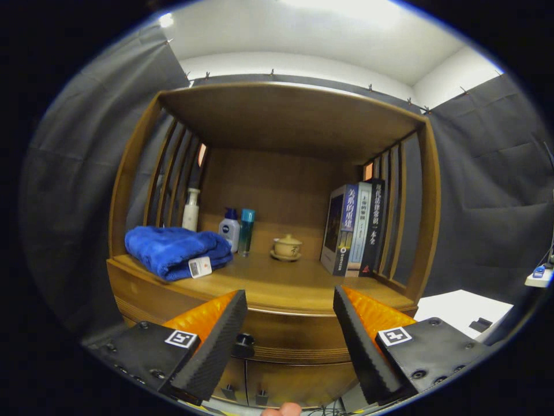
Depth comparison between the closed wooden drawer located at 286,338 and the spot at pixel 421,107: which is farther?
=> spot at pixel 421,107
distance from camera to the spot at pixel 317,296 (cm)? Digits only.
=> 26.9
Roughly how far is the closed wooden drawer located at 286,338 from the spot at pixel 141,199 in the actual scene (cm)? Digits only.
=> 101.2
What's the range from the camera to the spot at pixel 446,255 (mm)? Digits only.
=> 776
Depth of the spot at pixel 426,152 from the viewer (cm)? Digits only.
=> 25.6
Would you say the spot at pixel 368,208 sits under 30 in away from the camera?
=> Yes.
